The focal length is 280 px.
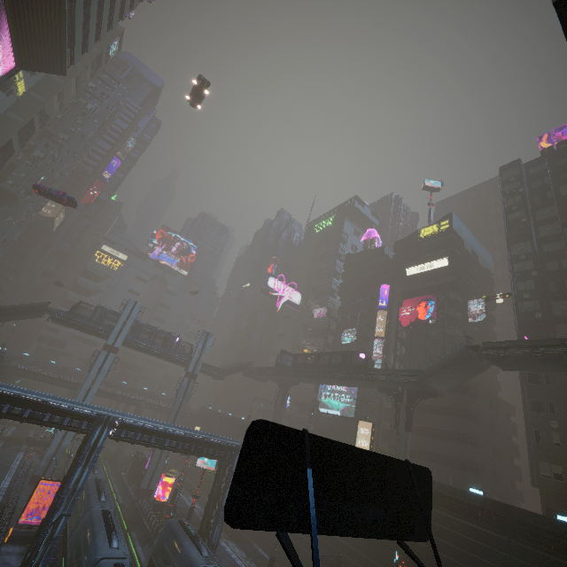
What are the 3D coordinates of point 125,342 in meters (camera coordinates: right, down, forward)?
(-26.77, 9.98, 48.00)

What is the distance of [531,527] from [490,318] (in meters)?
38.3

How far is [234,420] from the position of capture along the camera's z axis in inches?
2318

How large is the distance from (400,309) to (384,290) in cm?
882

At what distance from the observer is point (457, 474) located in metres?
34.0

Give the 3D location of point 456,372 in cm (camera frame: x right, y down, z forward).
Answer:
(1953, 1004, 3197)

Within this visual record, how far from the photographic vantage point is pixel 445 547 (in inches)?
932

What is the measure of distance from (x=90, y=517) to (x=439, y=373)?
36.0m

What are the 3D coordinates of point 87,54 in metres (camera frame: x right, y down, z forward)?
(-40.45, -47.21, 58.44)

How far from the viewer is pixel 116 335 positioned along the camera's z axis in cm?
4612

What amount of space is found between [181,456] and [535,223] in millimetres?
83813

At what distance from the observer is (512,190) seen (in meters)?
43.9

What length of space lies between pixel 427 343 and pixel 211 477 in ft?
155

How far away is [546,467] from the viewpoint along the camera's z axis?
2819cm

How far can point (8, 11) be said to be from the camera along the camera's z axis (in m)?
26.6

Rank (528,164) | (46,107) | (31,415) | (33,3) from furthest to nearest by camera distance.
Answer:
(46,107), (528,164), (33,3), (31,415)

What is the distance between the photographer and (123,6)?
3884cm

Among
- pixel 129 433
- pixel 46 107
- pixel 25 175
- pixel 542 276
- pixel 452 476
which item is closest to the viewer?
pixel 129 433

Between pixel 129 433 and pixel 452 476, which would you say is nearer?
pixel 129 433

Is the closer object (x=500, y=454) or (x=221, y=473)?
(x=221, y=473)

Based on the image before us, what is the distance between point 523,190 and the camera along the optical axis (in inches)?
1693

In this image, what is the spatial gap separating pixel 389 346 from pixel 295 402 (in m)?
27.6
